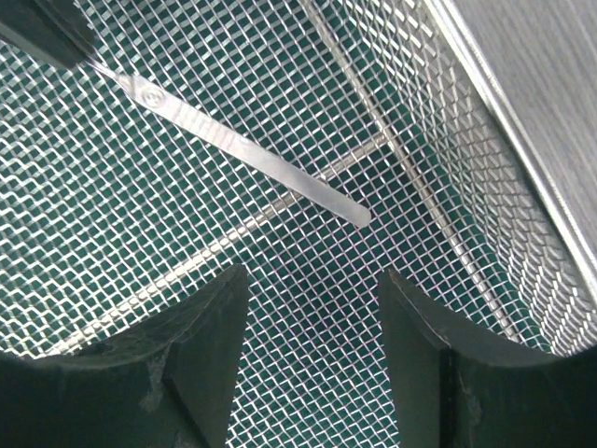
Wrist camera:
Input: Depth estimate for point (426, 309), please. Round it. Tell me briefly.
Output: 10 centimetres.
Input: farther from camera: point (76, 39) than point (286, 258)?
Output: no
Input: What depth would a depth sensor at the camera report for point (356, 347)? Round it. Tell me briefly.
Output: About 18 centimetres.
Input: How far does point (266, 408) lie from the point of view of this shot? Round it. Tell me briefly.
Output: 19 centimetres.
